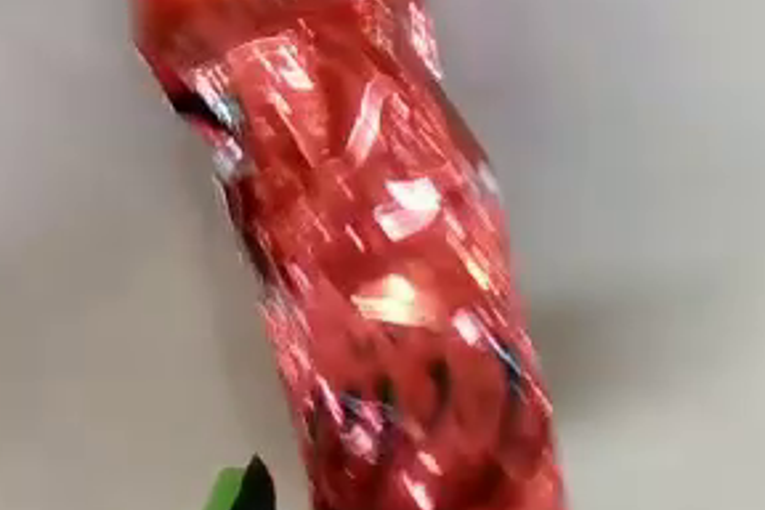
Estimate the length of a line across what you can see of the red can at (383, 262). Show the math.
Actual size: about 4.2 cm
Edge pixels: (262, 299), (506, 226)
Size in pixels = sqrt((506 - 262)^2 + (299 - 226)^2) = 255 px
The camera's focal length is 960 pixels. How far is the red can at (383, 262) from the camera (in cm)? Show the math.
Depth = focal length * actual size / size in pixels = 960 * 4.2 / 255 = 15.8 cm
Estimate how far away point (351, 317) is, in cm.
15.3
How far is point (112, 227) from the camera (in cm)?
18.5
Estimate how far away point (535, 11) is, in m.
0.19
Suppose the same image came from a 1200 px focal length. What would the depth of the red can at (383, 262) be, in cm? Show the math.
Depth = focal length * actual size / size in pixels = 1200 * 4.2 / 255 = 19.8 cm
